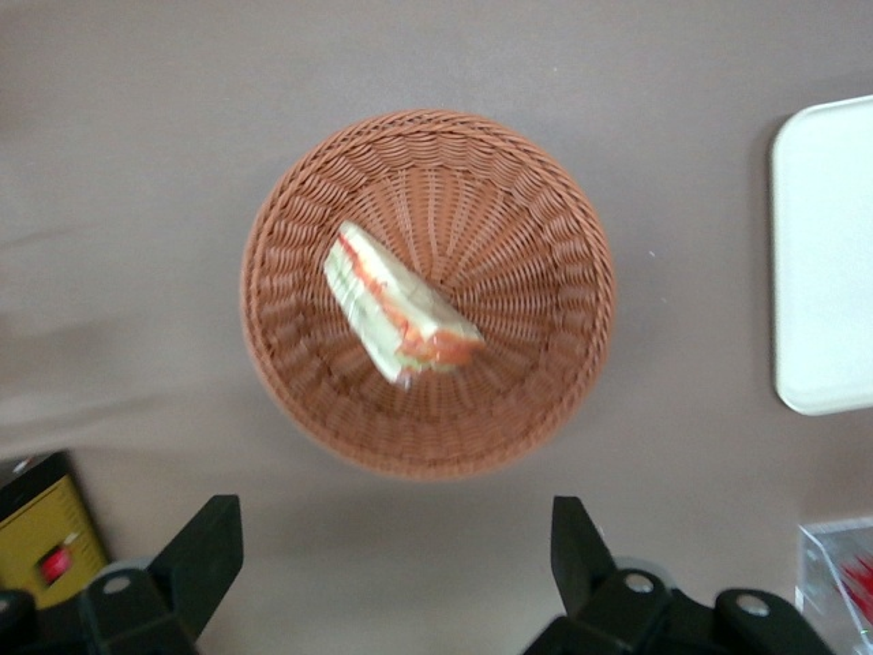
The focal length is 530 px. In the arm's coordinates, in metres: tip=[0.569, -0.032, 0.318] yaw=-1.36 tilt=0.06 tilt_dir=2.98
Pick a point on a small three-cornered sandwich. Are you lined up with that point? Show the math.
Small three-cornered sandwich: pixel (397, 321)
Spot straight below the gripper: (426, 348)
Error right in the picture ≈ -0.020 m
Error up in the picture ≈ 0.018 m
Picture right, in the arm's axes = (cos(yaw), sin(yaw)) = (cos(-1.36), sin(-1.36)) = (0.209, -0.978)
Picture up, in the arm's axes = (-sin(yaw), cos(yaw)) = (0.978, 0.209)
Move = error right × picture right + error up × picture up = -0.020 × (0.209, -0.978) + 0.018 × (0.978, 0.209) = (0.013, 0.023) m
New position = tip + move = (0.569, -0.032) + (0.013, 0.023) = (0.582, -0.009) m
Distance to move = √(0.013² + 0.023²) = 0.026 m
Lined up (within 0.02 m)? 0.026 ≥ 0.02, so no
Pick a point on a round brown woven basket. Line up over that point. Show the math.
Round brown woven basket: pixel (546, 205)
Spot straight below the gripper: (426, 348)
Error right in the picture ≈ 0.092 m
Error up in the picture ≈ 0.094 m
Picture right, in the arm's axes = (cos(yaw), sin(yaw)) = (cos(-1.36), sin(-1.36)) = (0.209, -0.978)
Picture up, in the arm's axes = (-sin(yaw), cos(yaw)) = (0.978, 0.209)
Move = error right × picture right + error up × picture up = 0.092 × (0.209, -0.978) + 0.094 × (0.978, 0.209) = (0.111, -0.070) m
New position = tip + move = (0.569, -0.032) + (0.111, -0.070) = (0.680, -0.102) m
Distance to move = √(0.111² + (-0.070)²) = 0.131 m
Lined up before the move (within 0.02 m)? 0.131 ≥ 0.02, so no
